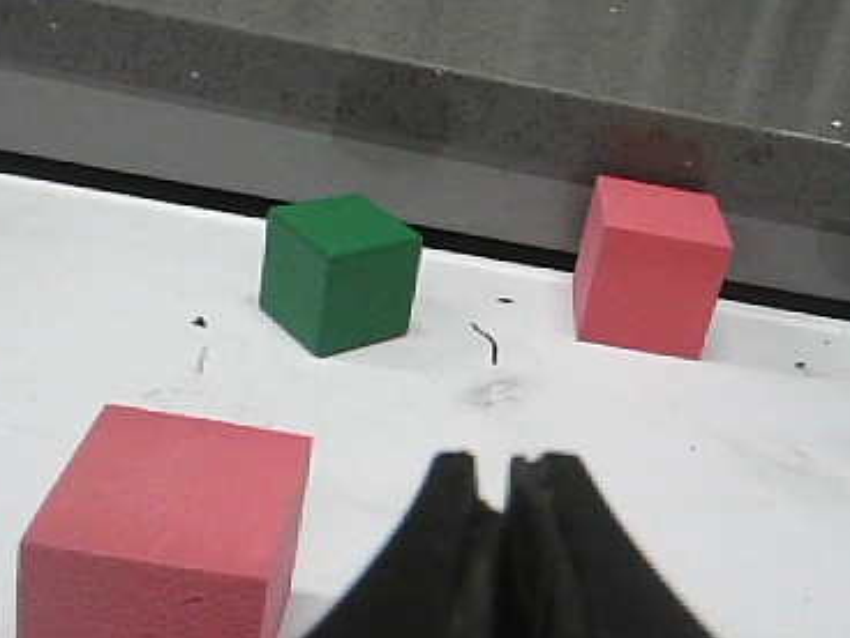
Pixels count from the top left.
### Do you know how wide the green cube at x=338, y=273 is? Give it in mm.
Looks like 66 millimeters.

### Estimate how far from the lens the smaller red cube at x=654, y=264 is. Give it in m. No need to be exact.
Close to 0.51 meters.

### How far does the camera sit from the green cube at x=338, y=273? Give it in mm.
456 millimeters, roughly.

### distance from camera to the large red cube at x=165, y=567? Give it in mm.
It's roughly 268 millimeters from the lens.

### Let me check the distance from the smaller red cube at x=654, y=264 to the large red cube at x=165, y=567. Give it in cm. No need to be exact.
Around 29 centimeters.

